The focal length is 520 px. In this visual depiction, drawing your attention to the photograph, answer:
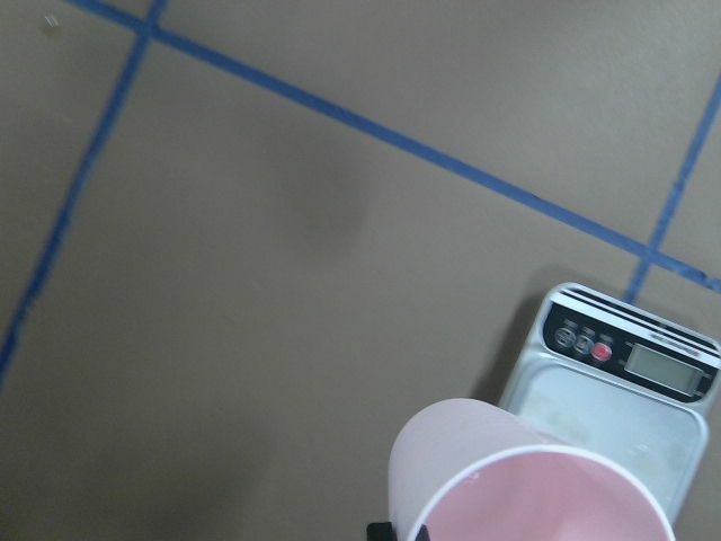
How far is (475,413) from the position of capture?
210mm

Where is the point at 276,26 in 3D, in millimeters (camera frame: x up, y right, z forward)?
(173, -59, 367)

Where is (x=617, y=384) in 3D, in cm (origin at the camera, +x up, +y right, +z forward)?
(-7.7, 17.8, 36.4)

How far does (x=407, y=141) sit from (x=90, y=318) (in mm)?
258

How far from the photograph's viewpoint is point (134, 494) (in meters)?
0.380

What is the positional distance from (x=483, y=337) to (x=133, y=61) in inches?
12.48

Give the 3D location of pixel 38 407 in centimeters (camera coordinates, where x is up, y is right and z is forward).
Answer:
(-9.5, -22.9, 37.1)

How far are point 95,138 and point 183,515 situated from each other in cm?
27.7

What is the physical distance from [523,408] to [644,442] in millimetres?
94

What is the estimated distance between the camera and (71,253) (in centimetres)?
36.6

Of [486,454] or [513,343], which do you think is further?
[513,343]

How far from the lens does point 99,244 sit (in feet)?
1.204

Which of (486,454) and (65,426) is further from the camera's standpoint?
(65,426)

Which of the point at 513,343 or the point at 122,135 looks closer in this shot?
the point at 122,135

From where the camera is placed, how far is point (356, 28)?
14.60 inches

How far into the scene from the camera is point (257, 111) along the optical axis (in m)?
0.369

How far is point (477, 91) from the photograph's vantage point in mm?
380

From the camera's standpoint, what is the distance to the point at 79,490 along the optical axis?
37.7cm

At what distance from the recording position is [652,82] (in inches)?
15.29

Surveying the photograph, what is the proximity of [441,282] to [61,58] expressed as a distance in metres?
0.307

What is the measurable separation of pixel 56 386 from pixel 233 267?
150mm
